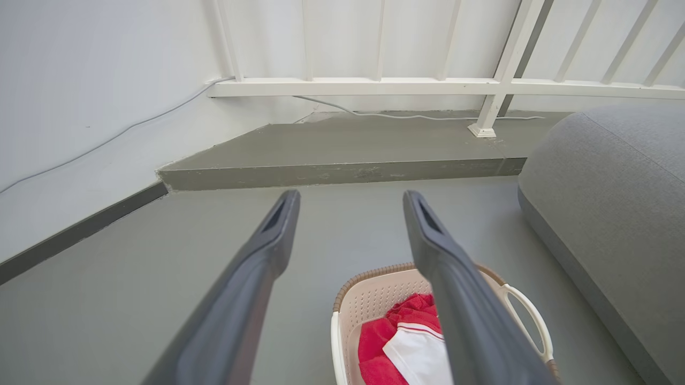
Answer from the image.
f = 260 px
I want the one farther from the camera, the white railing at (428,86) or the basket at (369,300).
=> The white railing is deeper.
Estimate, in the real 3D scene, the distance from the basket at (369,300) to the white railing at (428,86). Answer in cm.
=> ~61.7 centimeters
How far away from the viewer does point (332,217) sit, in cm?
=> Roughly 69.8 centimeters.
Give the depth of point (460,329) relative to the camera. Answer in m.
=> Maybe 0.064 meters.
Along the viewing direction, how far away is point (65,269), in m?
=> About 0.567 meters.
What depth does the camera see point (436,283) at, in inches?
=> 3.2 inches.
